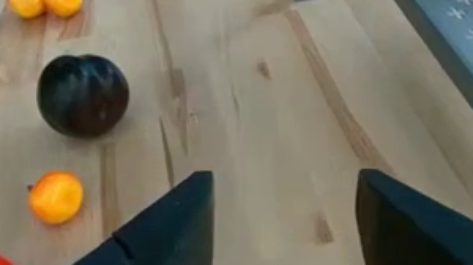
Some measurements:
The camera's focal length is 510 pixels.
Q1. Grasp planning: width of the small orange fruit @ (55, 193)?
(a) 0.6 inches
(b) 1.2 inches
A1. (b)

Q2. Could you estimate how far the small orange fruit @ (55, 193) is from the camera?
(a) 23.1 inches
(b) 11.9 inches
A2. (b)

